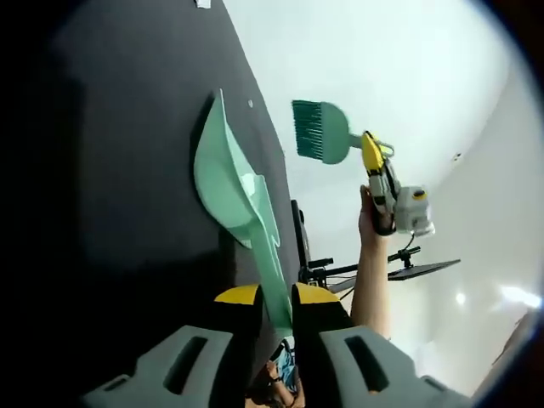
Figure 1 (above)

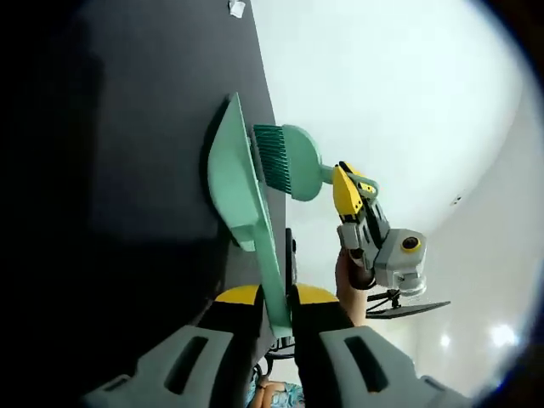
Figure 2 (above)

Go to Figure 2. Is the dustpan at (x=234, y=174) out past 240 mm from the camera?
nope
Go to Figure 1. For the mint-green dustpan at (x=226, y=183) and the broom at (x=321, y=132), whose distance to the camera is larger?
broom
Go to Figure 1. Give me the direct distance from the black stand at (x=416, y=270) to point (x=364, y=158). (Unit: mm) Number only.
677
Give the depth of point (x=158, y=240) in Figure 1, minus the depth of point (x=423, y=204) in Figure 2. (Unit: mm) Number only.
-955
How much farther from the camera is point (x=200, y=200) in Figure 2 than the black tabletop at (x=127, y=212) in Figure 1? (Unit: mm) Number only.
59
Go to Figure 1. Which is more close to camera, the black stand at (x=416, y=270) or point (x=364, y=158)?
point (x=364, y=158)
